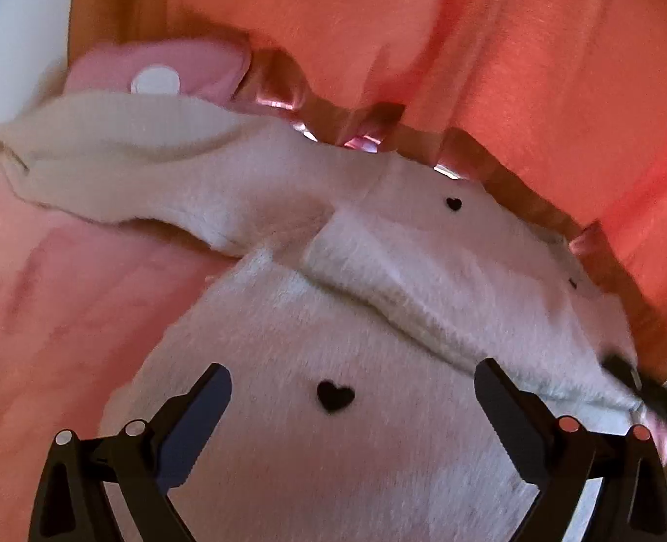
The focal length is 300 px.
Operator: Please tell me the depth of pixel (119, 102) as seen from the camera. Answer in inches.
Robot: Roughly 7.8 in.
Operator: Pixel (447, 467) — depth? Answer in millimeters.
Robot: 137 mm from the camera.
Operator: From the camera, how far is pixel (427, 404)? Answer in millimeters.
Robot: Around 164 mm.
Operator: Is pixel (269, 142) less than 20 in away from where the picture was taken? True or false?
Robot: True
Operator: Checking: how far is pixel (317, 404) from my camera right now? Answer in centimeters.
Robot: The camera is 14.6 cm from pixel (317, 404).
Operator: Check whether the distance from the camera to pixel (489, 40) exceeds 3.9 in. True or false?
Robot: True
